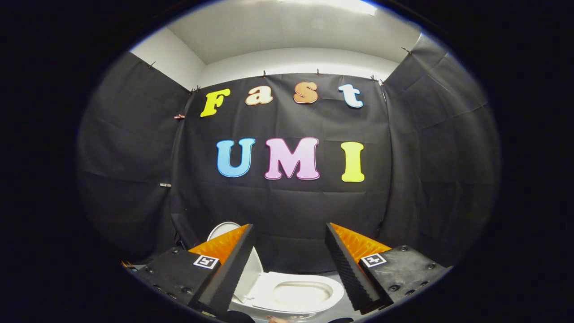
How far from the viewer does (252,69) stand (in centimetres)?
130.3

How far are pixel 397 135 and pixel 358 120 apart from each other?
1.202 ft

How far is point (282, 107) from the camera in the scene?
43.66 inches

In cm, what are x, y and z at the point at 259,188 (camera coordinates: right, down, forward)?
(-21.2, 16.2, 96.0)

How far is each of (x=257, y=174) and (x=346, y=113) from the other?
35.76 inches

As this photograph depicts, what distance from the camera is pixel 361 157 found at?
3.215 ft

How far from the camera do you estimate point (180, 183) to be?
1.023m

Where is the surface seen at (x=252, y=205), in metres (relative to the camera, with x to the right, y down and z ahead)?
(-0.264, 0.298, 0.945)

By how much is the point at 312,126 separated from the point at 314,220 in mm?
766

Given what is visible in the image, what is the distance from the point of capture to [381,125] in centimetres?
104.8

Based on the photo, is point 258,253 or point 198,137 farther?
point 198,137

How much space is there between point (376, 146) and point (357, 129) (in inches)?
8.56

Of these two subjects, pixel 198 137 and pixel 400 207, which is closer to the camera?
pixel 400 207

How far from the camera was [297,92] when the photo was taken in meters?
1.163

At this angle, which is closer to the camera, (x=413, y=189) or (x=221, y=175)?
(x=413, y=189)

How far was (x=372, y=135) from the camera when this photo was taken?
1025 mm

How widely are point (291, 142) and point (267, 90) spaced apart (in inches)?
25.79

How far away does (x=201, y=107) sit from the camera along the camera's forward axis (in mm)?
1158

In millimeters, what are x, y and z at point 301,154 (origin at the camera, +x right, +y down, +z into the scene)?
(68, -104, 992)

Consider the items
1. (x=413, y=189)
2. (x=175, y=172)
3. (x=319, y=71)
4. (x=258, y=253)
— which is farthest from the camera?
(x=319, y=71)

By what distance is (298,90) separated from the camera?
1.169 metres

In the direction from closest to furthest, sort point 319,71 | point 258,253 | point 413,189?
point 413,189 < point 258,253 < point 319,71

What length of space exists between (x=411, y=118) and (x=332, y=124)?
2.186ft
